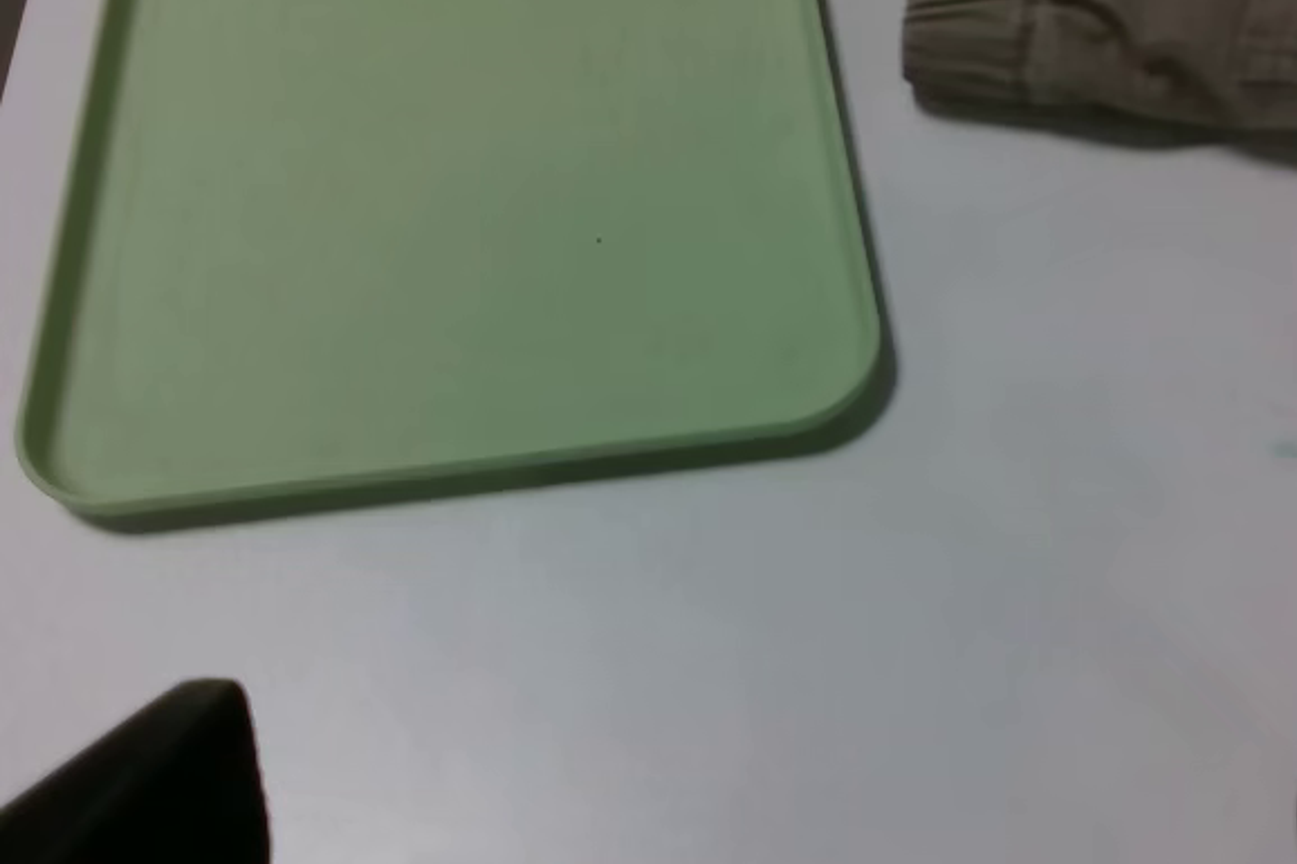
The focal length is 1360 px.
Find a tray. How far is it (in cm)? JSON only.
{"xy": [461, 176], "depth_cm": 44.7}
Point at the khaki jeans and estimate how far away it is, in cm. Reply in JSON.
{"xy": [1215, 5], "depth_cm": 41.2}
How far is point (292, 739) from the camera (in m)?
0.35
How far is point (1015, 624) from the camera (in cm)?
36.0
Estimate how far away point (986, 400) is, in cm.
39.7
